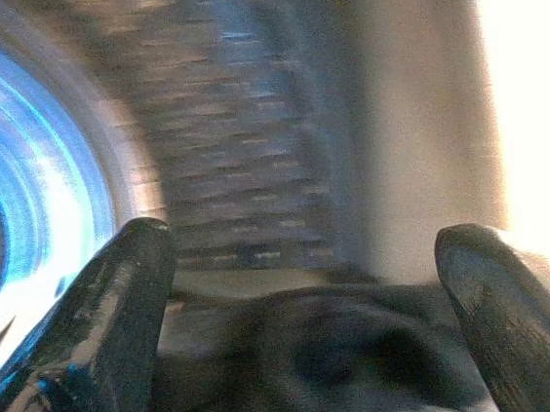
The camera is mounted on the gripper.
A string stretched from the spot at pixel column 542, row 403 to the spot at pixel column 57, row 243 would measure 0.55 metres.
The distance from the spot at pixel column 456, row 228 to the spot at pixel column 86, row 349 is 0.08 metres.
The spot at pixel column 469, row 225 appears at a camera distance of 0.09 metres.
The spot at pixel column 542, row 403 is at a depth of 0.06 metres.
Comparing how far the spot at pixel column 129, row 182 and the spot at pixel column 149, row 245 are from the camera, the farther is the spot at pixel column 129, row 182.
